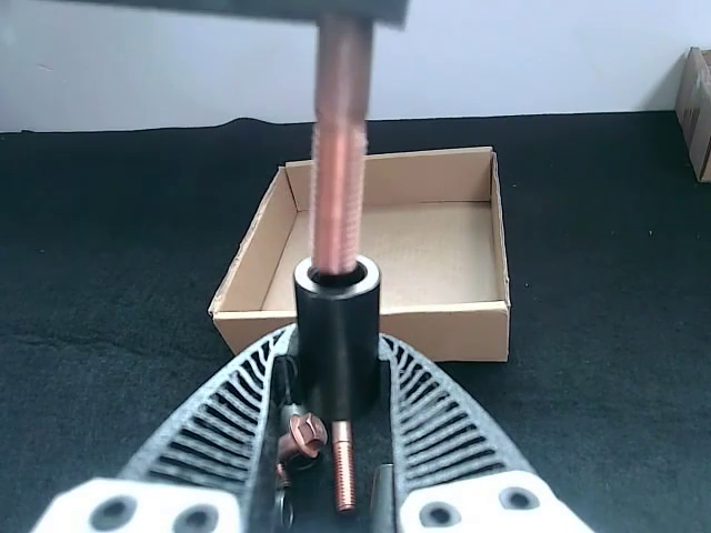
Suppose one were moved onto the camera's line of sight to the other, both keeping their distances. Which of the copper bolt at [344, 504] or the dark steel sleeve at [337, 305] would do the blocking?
The dark steel sleeve
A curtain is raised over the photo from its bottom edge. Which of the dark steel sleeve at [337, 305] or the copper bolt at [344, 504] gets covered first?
The copper bolt
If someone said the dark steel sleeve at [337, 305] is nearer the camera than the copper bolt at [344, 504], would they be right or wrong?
Right
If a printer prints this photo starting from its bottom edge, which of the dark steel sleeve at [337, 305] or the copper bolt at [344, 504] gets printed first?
The copper bolt
